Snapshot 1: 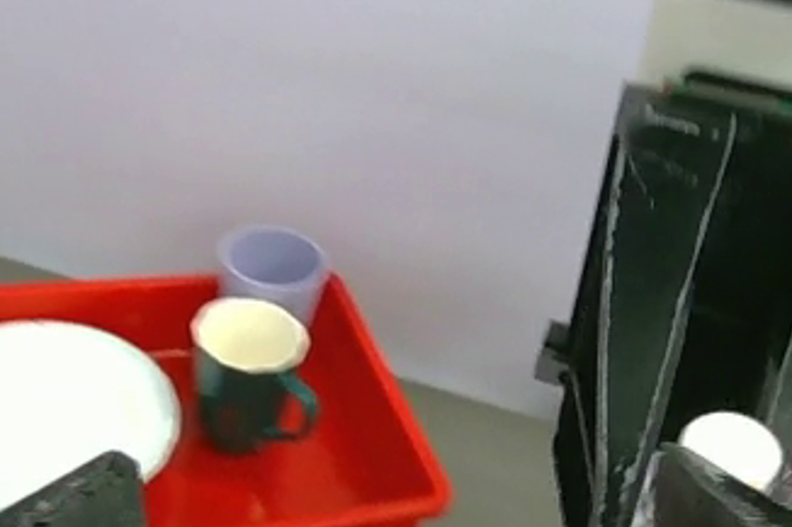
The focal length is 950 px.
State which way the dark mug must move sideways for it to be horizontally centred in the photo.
right
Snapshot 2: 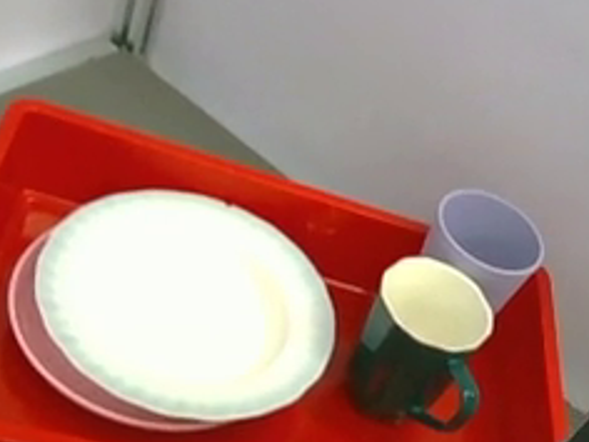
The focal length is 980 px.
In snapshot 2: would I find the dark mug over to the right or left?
right
